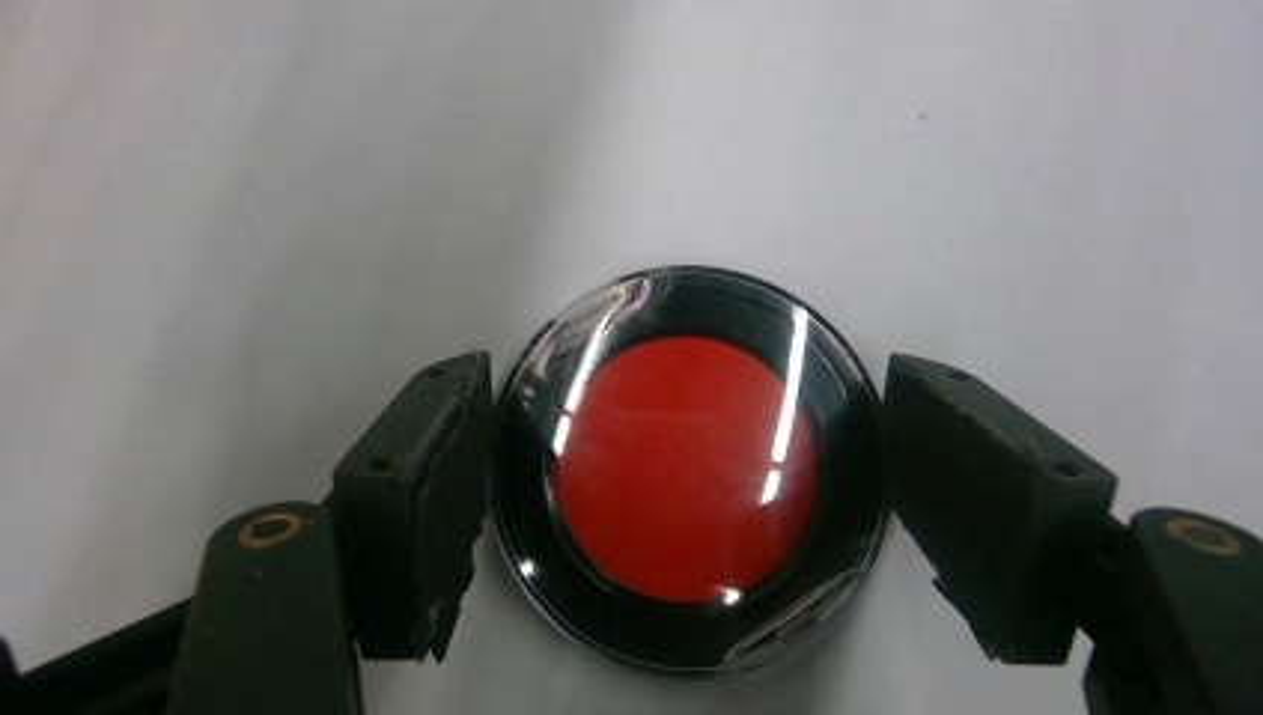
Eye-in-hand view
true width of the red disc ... 4 cm
